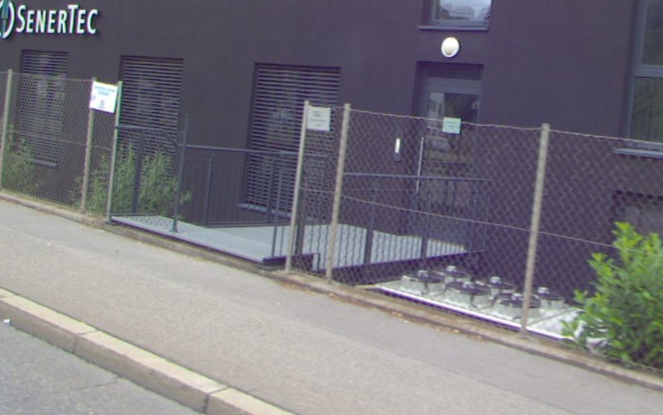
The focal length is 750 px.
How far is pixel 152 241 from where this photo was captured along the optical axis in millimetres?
8491

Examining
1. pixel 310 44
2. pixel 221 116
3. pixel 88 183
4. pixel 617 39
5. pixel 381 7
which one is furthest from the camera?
pixel 221 116

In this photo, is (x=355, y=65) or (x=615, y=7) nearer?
(x=615, y=7)

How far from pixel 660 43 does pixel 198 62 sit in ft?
27.3

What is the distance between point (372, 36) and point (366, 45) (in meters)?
0.18

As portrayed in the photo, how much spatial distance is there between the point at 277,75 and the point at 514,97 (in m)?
4.73

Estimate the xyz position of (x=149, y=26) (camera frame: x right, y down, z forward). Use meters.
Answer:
(-3.53, -3.45, 15.33)

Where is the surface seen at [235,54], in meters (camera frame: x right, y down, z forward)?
(-1.67, -2.62, 13.60)

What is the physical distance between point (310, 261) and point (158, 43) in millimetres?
8946

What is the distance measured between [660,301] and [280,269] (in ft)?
11.7

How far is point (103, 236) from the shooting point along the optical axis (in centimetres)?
882

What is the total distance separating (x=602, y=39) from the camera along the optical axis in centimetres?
897

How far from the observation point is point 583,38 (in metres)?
9.14

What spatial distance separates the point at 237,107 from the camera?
13564 millimetres

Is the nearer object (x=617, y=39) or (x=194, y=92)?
(x=617, y=39)

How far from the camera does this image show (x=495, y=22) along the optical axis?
10041 millimetres

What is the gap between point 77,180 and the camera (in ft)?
31.6

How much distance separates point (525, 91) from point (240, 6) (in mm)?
5998

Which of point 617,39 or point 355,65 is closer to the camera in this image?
point 617,39

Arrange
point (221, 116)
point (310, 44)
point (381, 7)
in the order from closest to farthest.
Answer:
point (381, 7) → point (310, 44) → point (221, 116)

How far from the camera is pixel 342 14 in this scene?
39.2 ft

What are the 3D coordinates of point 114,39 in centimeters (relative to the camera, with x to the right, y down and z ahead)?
(-440, -335, 1614)

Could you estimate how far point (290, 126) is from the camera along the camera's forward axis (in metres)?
15.4
